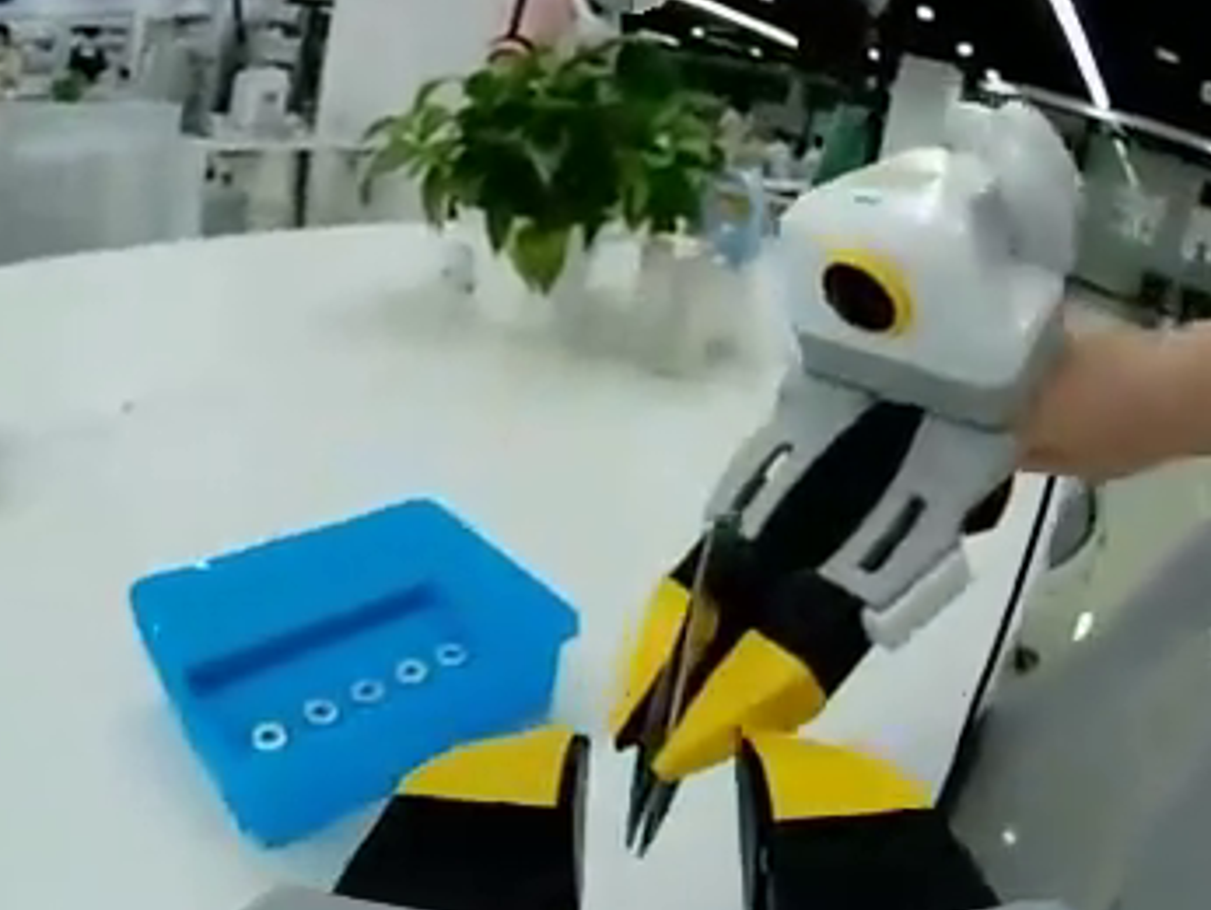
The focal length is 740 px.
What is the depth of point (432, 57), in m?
2.700
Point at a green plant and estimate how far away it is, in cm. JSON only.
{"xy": [547, 145], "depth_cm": 66.6}
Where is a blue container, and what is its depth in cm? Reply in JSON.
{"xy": [330, 656], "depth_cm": 30.6}
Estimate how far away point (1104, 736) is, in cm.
26.5
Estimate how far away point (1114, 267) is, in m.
3.832
